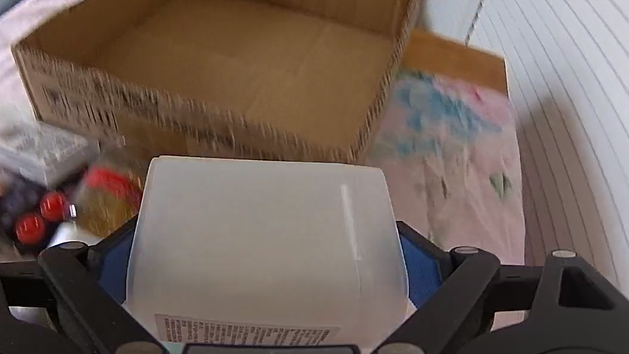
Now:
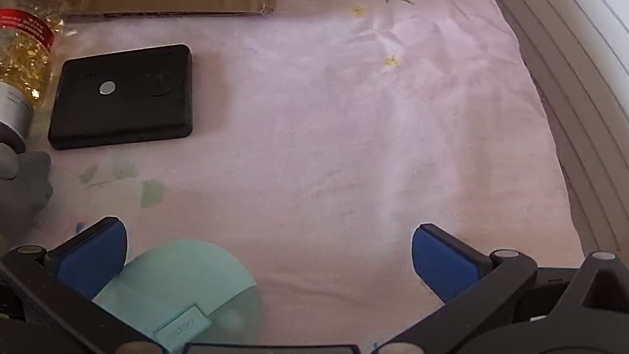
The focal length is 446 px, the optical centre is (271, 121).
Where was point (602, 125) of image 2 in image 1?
out of view
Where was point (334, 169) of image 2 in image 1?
out of view
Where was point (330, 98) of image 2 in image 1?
hidden
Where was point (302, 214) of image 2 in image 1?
out of view
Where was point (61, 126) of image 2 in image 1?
hidden
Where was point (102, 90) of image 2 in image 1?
hidden
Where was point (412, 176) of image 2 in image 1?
out of view
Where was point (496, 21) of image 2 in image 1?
hidden
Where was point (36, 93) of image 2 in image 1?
hidden
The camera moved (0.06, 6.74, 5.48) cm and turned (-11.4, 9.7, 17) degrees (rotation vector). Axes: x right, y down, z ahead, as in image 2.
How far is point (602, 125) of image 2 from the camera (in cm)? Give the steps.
In image 1: out of view, so can't triangulate
Depth by eye ≈ 30.2 cm
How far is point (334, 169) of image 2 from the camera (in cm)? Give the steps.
In image 1: out of view, so can't triangulate
Depth by eye ≈ 18.1 cm
